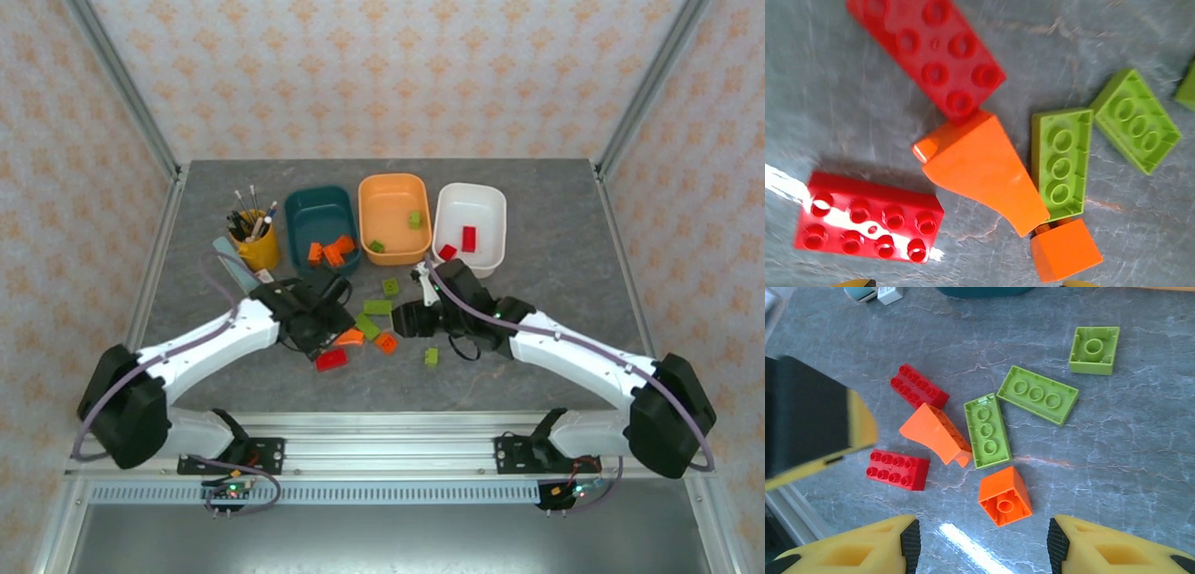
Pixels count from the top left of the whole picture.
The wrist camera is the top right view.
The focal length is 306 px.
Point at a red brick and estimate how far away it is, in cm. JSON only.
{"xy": [869, 218], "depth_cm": 13.7}
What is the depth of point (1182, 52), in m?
0.182
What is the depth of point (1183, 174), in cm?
22.3
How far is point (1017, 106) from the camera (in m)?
0.162
